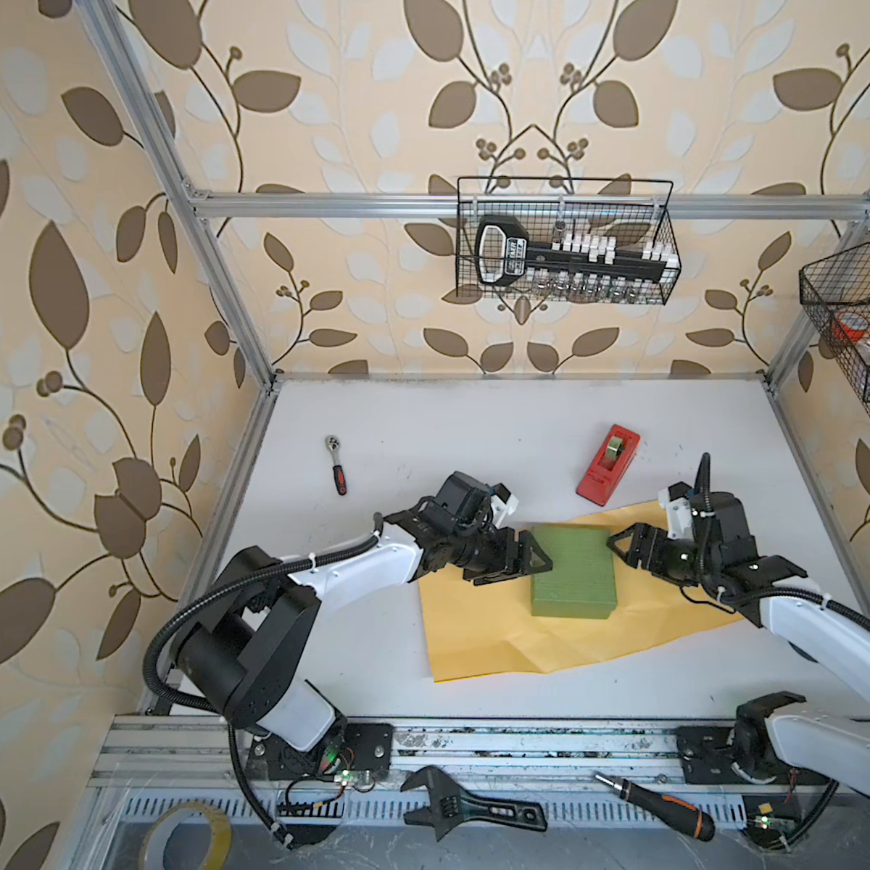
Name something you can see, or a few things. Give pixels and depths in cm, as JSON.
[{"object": "black adjustable wrench", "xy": [446, 805], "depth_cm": 70.7}, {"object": "small red-handled ratchet wrench", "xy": [333, 444], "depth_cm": 109.1}, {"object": "black orange screwdriver", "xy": [667, 809], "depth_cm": 69.3}, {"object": "black socket set holder", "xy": [505, 252], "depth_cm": 85.3}, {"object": "red cap in basket", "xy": [848, 325], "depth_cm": 89.7}, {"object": "aluminium front rail", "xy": [554, 765], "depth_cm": 74.4}]
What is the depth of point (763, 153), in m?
0.872
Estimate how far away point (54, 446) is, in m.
0.678
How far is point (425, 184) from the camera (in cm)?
91.7
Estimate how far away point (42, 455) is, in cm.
64.6
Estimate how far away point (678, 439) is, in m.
1.117
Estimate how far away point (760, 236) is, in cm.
99.1
